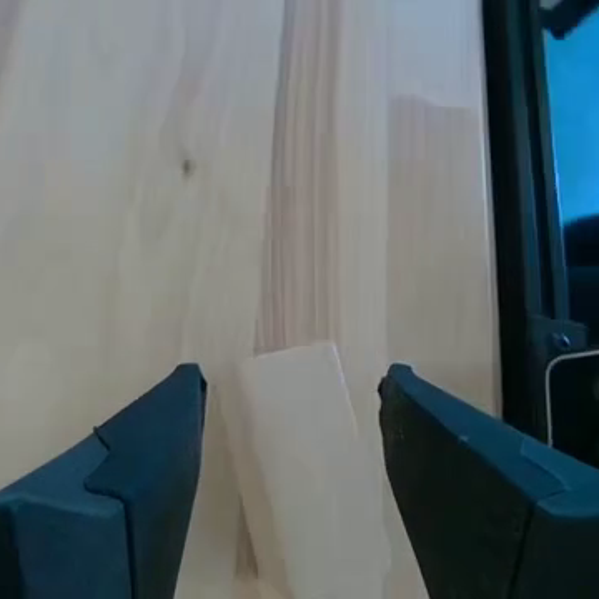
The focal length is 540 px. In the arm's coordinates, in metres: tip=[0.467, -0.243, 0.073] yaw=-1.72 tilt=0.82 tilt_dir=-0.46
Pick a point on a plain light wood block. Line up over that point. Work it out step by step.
Plain light wood block: pixel (297, 475)
Where the gripper would land: (207, 448)
Gap right in the image ≈ 0.018 m
Gap up in the image ≈ -0.010 m
Image right, in the arm's axes = (cos(yaw), sin(yaw)) = (cos(-1.72), sin(-1.72)) = (-0.149, -0.989)
Image up, in the arm's axes = (-sin(yaw), cos(yaw)) = (0.989, -0.149)
Move = gap right × image right + gap up × image up = 0.018 × (-0.149, -0.989) + (-0.010) × (0.989, -0.149) = (-0.013, -0.016) m
New position = tip + move = (0.467, -0.243) + (-0.013, -0.016) = (0.454, -0.259) m
Length of the move = √((-0.013)² + (-0.016)²) = 0.021 m
Already lined up (within 0.02 m)? 0.021 ≥ 0.02, so no
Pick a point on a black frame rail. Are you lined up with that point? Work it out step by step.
Black frame rail: pixel (514, 200)
Where the gripper would land: (207, 448)
Gap right in the image ≈ 0.120 m
Gap up in the image ≈ 0.100 m
Image right, in the arm's axes = (cos(yaw), sin(yaw)) = (cos(-1.72), sin(-1.72)) = (-0.149, -0.989)
Image up, in the arm's axes = (-sin(yaw), cos(yaw)) = (0.989, -0.149)
Move = gap right × image right + gap up × image up = 0.120 × (-0.149, -0.989) + 0.100 × (0.989, -0.149) = (0.081, -0.134) m
New position = tip + move = (0.467, -0.243) + (0.081, -0.134) = (0.548, -0.377) m
Length of the move = √(0.081² + (-0.134)²) = 0.157 m
Lined up (within 0.02 m)? 0.157 ≥ 0.02, so no
